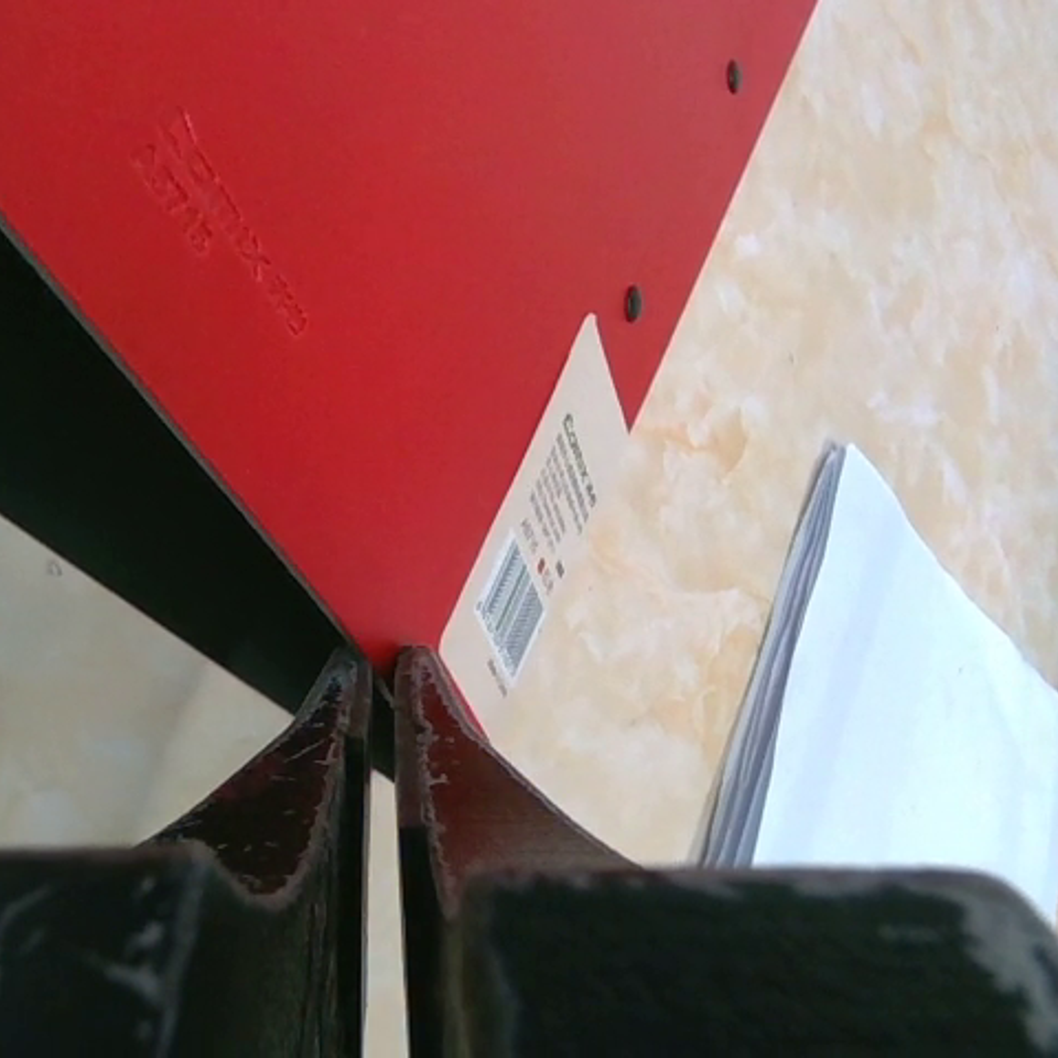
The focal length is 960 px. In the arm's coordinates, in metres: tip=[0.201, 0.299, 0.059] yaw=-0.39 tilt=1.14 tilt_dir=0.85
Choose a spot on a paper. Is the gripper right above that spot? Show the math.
Paper: at (902, 761)
Going straight down, the gripper lands at: (251, 672)
Gap right in the picture ≈ 0.238 m
Gap up in the picture ≈ -0.025 m
Picture right, in the arm's axes = (cos(yaw), sin(yaw)) = (cos(-0.39), sin(-0.39)) = (0.925, -0.380)
Picture up, in the arm's axes = (-sin(yaw), cos(yaw)) = (0.380, 0.925)
Move = gap right * picture right + gap up * picture up = 0.238 * (0.925, -0.380) + (-0.025) * (0.380, 0.925) = (0.211, -0.114) m
New position = tip + move = (0.201, 0.299) + (0.211, -0.114) = (0.412, 0.185) m
Distance to move = sqrt(0.211^2 + (-0.114)^2) = 0.240 m
Lined up (within 0.02 m)? 0.240 >= 0.02, so no
